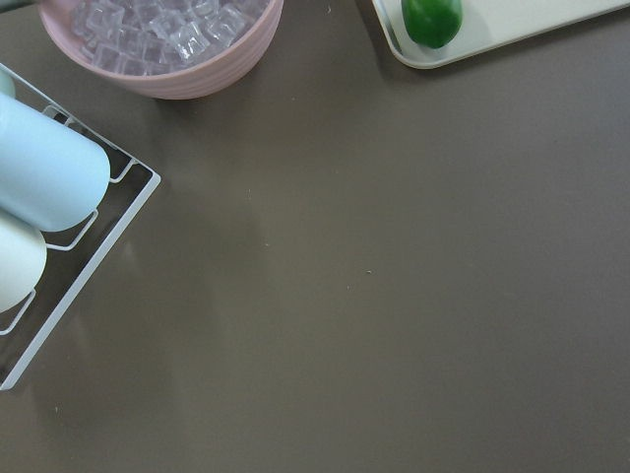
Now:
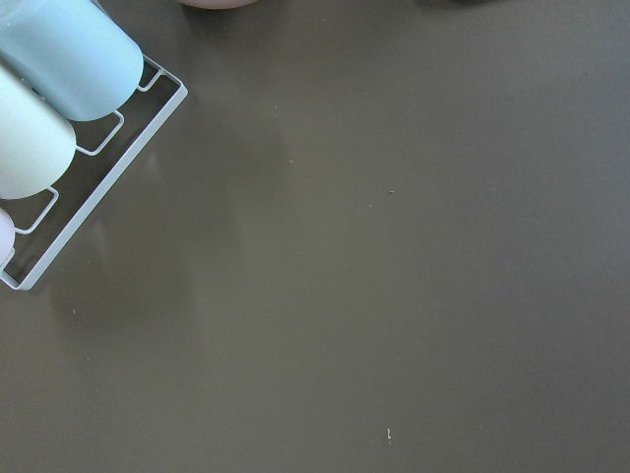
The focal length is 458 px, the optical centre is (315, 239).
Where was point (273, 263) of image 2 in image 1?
[253, 351]
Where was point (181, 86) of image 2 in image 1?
[154, 174]
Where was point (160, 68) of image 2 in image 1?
[132, 158]
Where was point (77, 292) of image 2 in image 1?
[58, 389]
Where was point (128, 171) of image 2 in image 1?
[105, 263]
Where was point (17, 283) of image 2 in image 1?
[1, 382]
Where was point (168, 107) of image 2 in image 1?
[142, 197]
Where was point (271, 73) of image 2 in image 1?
[242, 156]
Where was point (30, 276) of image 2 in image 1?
[11, 375]
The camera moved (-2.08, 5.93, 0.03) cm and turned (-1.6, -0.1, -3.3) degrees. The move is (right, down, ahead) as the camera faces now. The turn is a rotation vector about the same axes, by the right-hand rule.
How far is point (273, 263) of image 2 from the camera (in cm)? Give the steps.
Same point in image 1: (253, 351)
Lens distortion: small
With the camera's turn undone = (253, 351) rotated by (1.6, 0.1, 3.3) degrees = (248, 334)
Disparity in y = 334 - 263 = 71 px
Pixels from centre = 334 - 239 = 95 px
Depth = (focal length * move down - pixels from centre * move ahead) / disparity = (458 * 5.93 - 95 * 0.03) / 71 = (2715.94 - 2.85) / 71 = 2713.09 / 71 = 38.2 cm
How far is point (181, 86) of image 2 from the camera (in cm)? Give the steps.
Same point in image 1: (154, 174)
Lens distortion: small
With the camera's turn undone = (154, 174) rotated by (1.6, 0.1, 3.3) degrees = (159, 152)
Disparity in y = 152 - 86 = 66 px
Pixels from centre = 152 - 239 = -87 px
Depth = (focal length * move down - pixels from centre * move ahead) / disparity = (458 * 5.93 - (-87) * 0.03) / 66 = (2715.94 - (-2.61)) / 66 = 2718.55 / 66 = 41.2 cm
